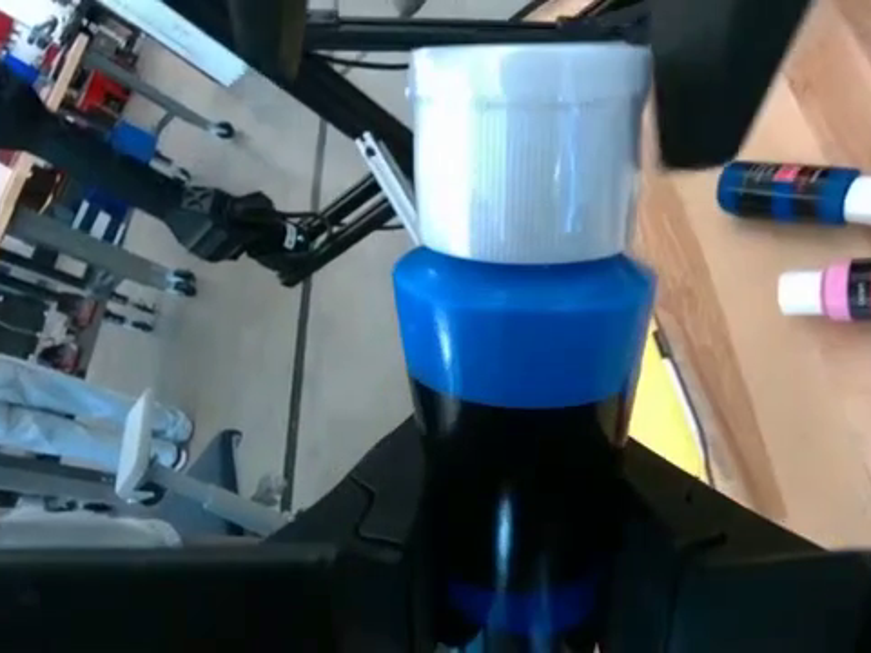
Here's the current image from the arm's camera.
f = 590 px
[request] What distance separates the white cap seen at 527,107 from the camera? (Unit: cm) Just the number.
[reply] 6
